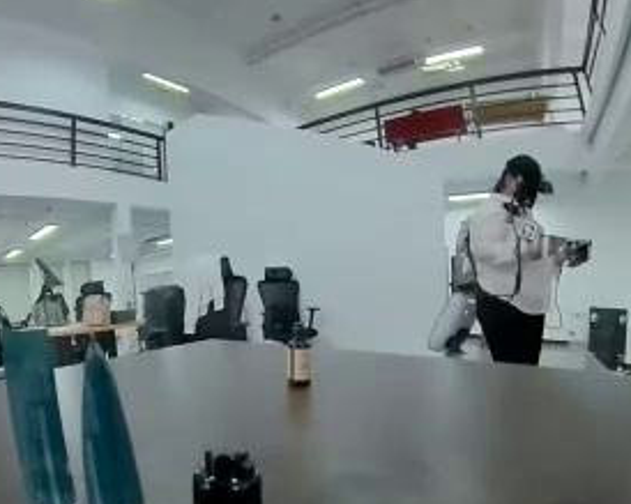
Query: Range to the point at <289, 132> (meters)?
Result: Approximately 4.351 m
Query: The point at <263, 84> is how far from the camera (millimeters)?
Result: Approximately 8281 mm
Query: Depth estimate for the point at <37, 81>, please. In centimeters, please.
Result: Approximately 397.2 cm
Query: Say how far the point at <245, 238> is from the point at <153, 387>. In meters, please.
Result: Approximately 4.172 m
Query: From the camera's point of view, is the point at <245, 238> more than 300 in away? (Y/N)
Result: N
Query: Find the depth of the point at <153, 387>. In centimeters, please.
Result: Approximately 40.8 cm
